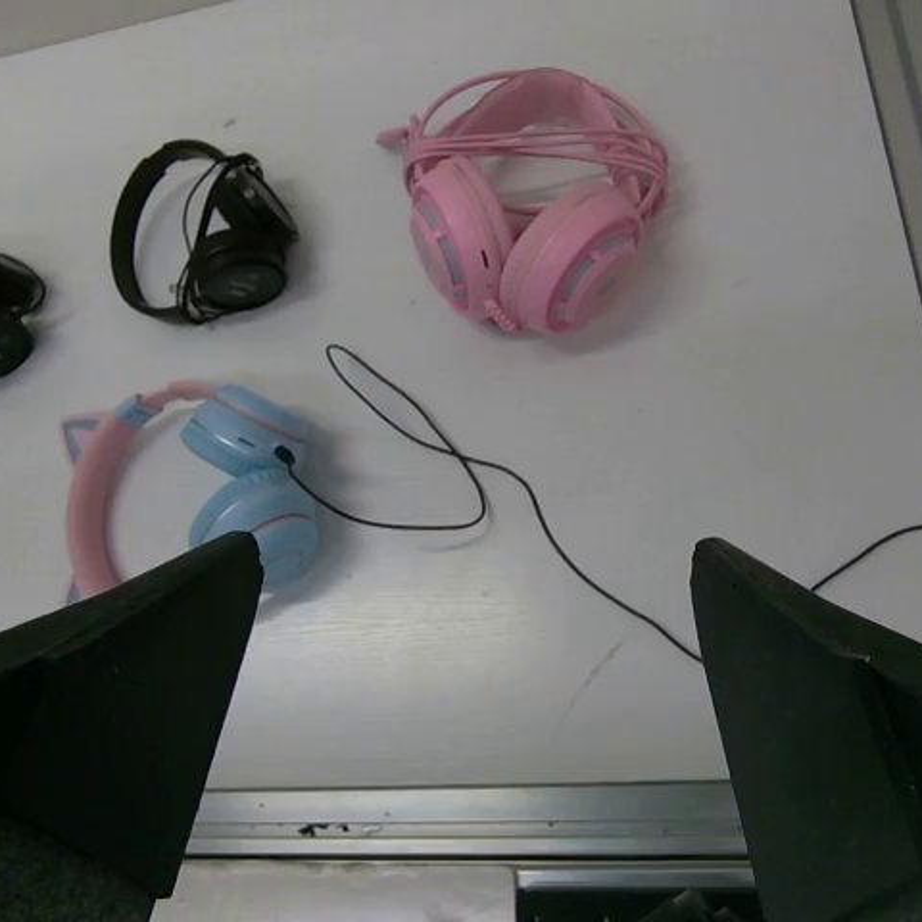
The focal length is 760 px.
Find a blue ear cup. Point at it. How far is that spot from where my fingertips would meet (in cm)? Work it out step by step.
Where the fingertips would meet: at (471, 552), depth ≈ 14.9 cm
Blue ear cup: at (264, 504), depth ≈ 47.5 cm
Forward = object depth − fingertip depth = 47.5 − 14.9 = 32.6 cm
Right of the fingertips ≈ -14.3 cm
Down from the fingertips ≈ 1.2 cm
Total distance = √(forward² + right² + down²) = √(32.6² + (-14.3)² + 1.2²) = 35.6 cm
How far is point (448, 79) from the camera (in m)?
0.625
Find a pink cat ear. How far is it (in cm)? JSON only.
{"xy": [81, 427], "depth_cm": 60.7}
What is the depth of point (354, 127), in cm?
63.2
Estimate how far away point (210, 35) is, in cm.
69.9
